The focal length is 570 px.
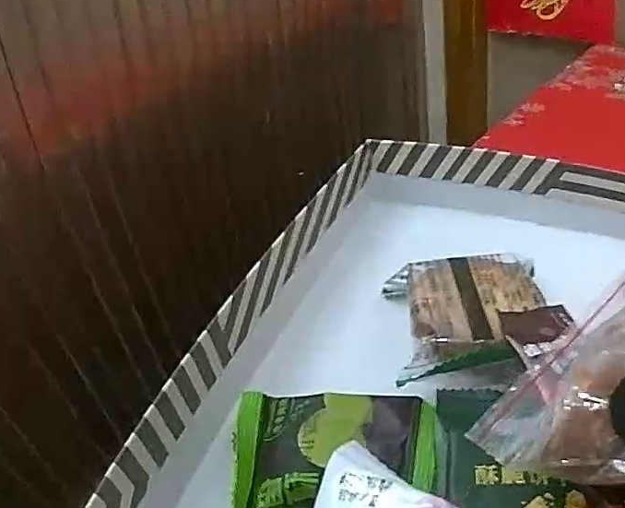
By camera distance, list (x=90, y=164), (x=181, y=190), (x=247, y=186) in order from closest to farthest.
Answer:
(x=90, y=164) < (x=181, y=190) < (x=247, y=186)

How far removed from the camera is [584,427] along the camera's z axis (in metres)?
0.12

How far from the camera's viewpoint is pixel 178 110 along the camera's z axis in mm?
435

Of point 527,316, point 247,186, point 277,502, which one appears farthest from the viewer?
point 247,186

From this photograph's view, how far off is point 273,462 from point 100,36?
0.33m

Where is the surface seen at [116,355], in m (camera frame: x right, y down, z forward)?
(-0.156, 0.072, 0.426)

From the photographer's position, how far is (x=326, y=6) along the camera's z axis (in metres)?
0.55

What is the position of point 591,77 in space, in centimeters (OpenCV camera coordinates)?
(25.3, -18.7, 48.5)

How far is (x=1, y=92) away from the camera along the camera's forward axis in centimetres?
30.9

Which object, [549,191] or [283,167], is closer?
[549,191]

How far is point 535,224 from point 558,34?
520 mm

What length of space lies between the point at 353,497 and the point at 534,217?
202mm

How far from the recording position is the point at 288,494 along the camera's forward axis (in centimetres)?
13.6

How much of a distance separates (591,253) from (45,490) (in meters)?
0.40

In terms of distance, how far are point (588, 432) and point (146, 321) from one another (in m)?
0.39

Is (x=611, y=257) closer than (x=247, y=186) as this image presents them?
Yes

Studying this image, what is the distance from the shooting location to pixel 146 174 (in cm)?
42.4

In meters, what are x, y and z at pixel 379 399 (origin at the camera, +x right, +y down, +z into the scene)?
(0.020, 0.043, 0.163)

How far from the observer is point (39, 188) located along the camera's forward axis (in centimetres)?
34.8

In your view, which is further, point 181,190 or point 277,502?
point 181,190

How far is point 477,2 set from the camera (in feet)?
2.29

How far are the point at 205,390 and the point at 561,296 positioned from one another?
0.489ft

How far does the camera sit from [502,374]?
0.598ft
